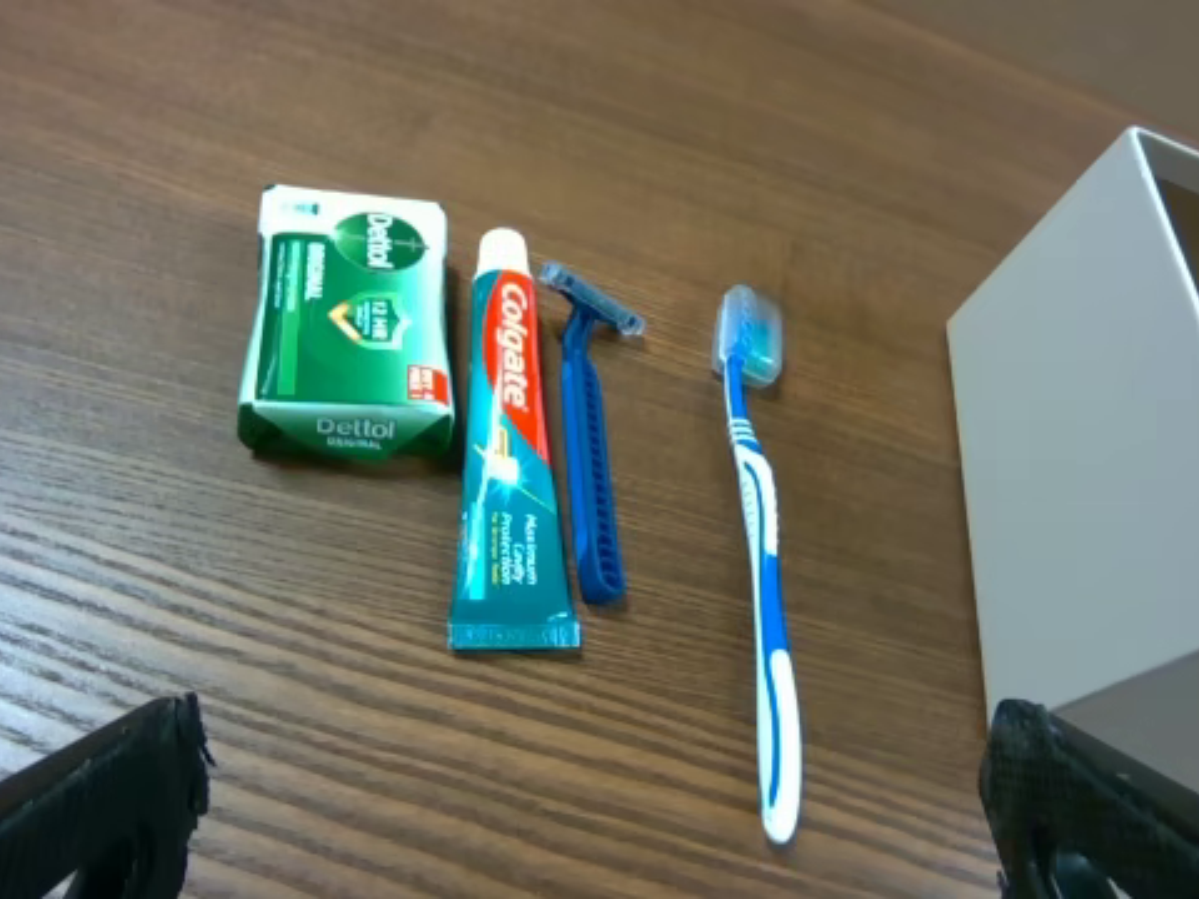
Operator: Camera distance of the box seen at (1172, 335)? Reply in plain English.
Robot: The depth at the box seen at (1172, 335) is 21.6cm.
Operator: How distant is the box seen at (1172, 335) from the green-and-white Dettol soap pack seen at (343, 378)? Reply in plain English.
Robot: The green-and-white Dettol soap pack seen at (343, 378) and the box seen at (1172, 335) are 22.3cm apart.
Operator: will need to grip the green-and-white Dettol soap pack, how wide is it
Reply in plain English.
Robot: For the green-and-white Dettol soap pack, the width is 5.1cm.
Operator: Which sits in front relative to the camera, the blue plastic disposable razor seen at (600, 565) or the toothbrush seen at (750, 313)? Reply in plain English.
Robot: Depth-wise, of the blue plastic disposable razor seen at (600, 565) and the toothbrush seen at (750, 313), the nearer is the blue plastic disposable razor.
